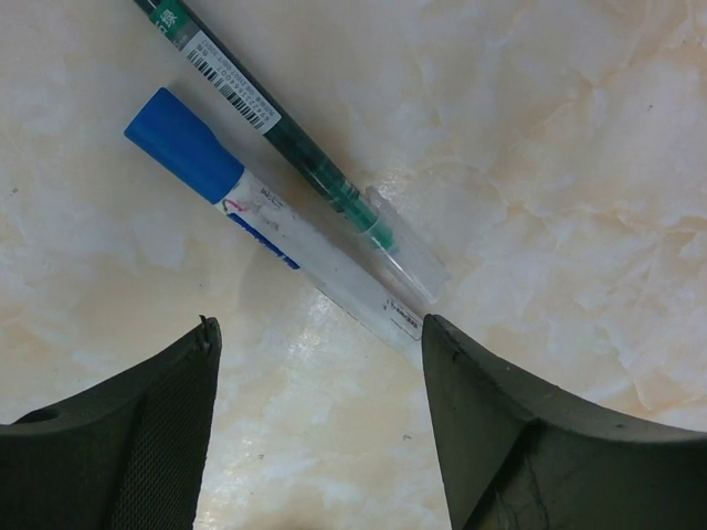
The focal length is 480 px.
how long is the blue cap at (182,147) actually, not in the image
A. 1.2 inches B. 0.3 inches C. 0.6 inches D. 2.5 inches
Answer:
A
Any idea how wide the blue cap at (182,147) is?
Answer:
0.6 inches
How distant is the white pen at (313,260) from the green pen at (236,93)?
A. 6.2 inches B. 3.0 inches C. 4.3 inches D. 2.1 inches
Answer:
D
